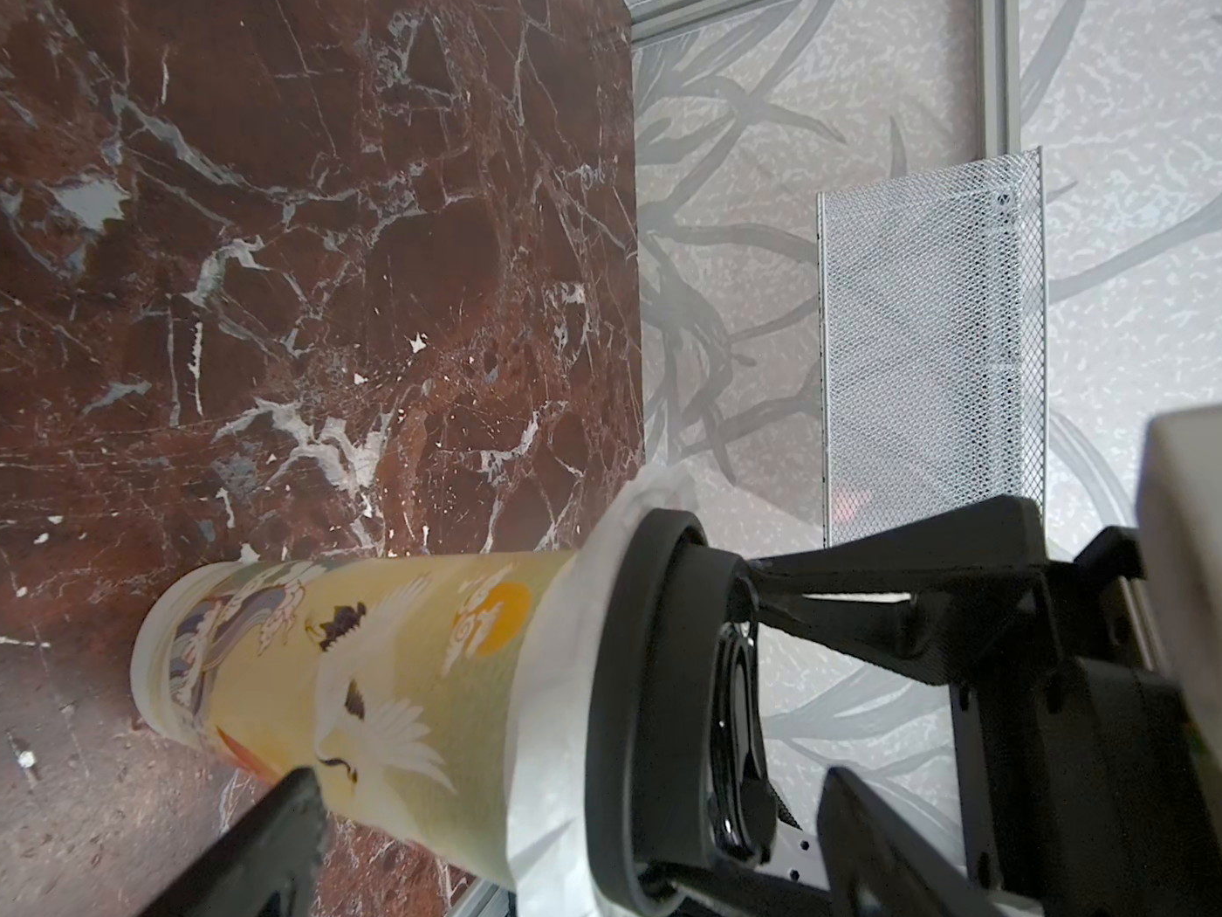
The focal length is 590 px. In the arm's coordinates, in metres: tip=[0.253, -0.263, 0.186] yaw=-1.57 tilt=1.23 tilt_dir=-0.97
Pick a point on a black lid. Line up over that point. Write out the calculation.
Black lid: at (641, 666)
Spot straight below the gripper: (3, 681)
Offset right in the image: about 0.021 m
Offset up in the image: about 0.015 m
Image right, in the arm's axes = (cos(yaw), sin(yaw)) = (cos(-1.57), sin(-1.57)) = (0.001, -1.000)
Image up, in the arm's axes = (-sin(yaw), cos(yaw)) = (1.000, 0.001)
Move = offset right * image right + offset up * image up = 0.021 * (0.001, -1.000) + 0.015 * (1.000, 0.001) = (0.015, -0.021) m
New position = tip + move = (0.253, -0.263) + (0.015, -0.021) = (0.268, -0.284) m
Distance to move = sqrt(0.015^2 + (-0.021)^2) = 0.026 m
Lined up before moving (within 0.02 m)? 0.026 >= 0.02, so no
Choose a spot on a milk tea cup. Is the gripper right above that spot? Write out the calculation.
Milk tea cup: at (371, 666)
Spot straight below the gripper: (3, 681)
Offset right in the image: about 0.024 m
Offset up in the image: about 0.008 m
Image right, in the arm's axes = (cos(yaw), sin(yaw)) = (cos(-1.57), sin(-1.57)) = (0.001, -1.000)
Image up, in the arm's axes = (-sin(yaw), cos(yaw)) = (1.000, 0.001)
Move = offset right * image right + offset up * image up = 0.024 * (0.001, -1.000) + 0.008 * (1.000, 0.001) = (0.008, -0.024) m
New position = tip + move = (0.253, -0.263) + (0.008, -0.024) = (0.261, -0.287) m
Distance to move = sqrt(0.008^2 + (-0.024)^2) = 0.025 m
Lined up (within 0.02 m)? 0.025 >= 0.02, so no
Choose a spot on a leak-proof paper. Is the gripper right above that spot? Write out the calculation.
Leak-proof paper: at (554, 758)
Spot straight below the gripper: (3, 681)
Offset right in the image: about 0.010 m
Offset up in the image: about 0.000 m
Image right, in the arm's axes = (cos(yaw), sin(yaw)) = (cos(-1.57), sin(-1.57)) = (0.001, -1.000)
Image up, in the arm's axes = (-sin(yaw), cos(yaw)) = (1.000, 0.001)
Move = offset right * image right + offset up * image up = 0.010 * (0.001, -1.000) + 0.000 * (1.000, 0.001) = (0.000, -0.010) m
New position = tip + move = (0.253, -0.263) + (0.000, -0.010) = (0.253, -0.273) m
Distance to move = sqrt(0.000^2 + (-0.010)^2) = 0.010 m
Lined up (within 0.02 m)? 0.010 < 0.02, so yes
